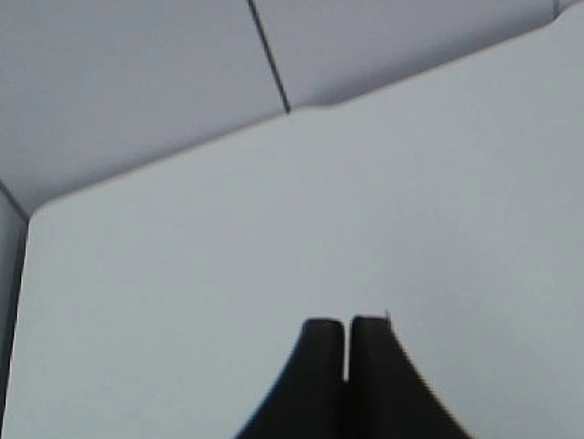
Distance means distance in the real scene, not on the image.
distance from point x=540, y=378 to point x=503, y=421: 0.052 m
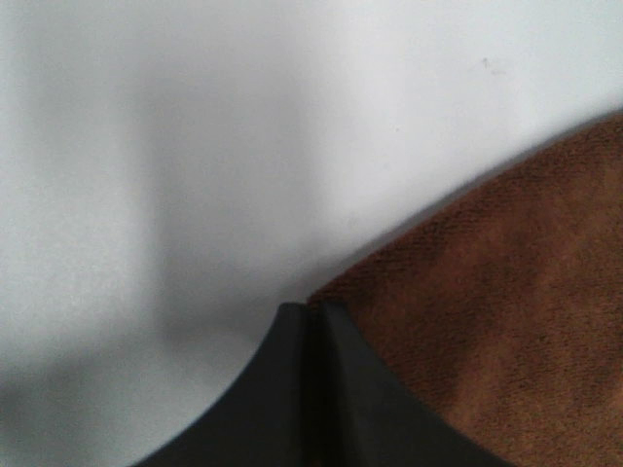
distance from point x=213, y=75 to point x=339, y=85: 0.035 m
